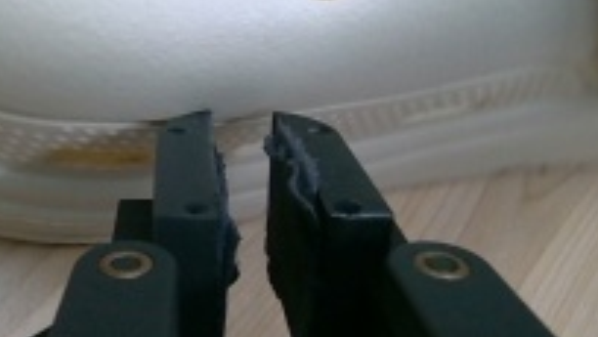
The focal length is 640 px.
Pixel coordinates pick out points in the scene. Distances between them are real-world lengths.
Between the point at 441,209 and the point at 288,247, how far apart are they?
3.85 inches

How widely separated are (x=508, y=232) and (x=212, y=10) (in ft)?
0.398

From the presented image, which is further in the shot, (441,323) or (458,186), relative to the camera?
(458,186)

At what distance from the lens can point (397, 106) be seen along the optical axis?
12.4 cm

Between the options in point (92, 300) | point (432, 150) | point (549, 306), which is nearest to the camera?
point (92, 300)

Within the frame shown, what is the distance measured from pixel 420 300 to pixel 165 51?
0.052 meters

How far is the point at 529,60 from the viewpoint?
0.145m

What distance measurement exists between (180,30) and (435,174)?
0.095 meters

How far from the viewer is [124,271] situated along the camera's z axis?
7.0 cm

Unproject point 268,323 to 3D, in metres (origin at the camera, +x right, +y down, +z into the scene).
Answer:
(-0.007, 0.035, 0.145)

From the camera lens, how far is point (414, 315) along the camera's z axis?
0.069 metres

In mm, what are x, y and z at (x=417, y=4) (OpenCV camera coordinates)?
(19, -27, 110)

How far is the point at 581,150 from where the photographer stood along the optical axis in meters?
0.194

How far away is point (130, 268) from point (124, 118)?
0.033 meters

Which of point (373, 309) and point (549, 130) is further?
point (549, 130)

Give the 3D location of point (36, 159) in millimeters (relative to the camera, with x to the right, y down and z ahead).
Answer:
(-43, -1, 98)

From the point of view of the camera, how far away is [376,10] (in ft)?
0.350

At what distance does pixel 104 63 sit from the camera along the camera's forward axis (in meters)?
0.093

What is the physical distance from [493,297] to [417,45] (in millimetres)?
58

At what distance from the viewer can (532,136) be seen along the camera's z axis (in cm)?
16.7

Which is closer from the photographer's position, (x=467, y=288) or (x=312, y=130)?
(x=467, y=288)

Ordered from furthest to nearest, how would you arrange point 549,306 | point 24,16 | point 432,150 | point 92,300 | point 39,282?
point 549,306 > point 432,150 > point 39,282 > point 24,16 > point 92,300

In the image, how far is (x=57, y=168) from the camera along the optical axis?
10.2 centimetres
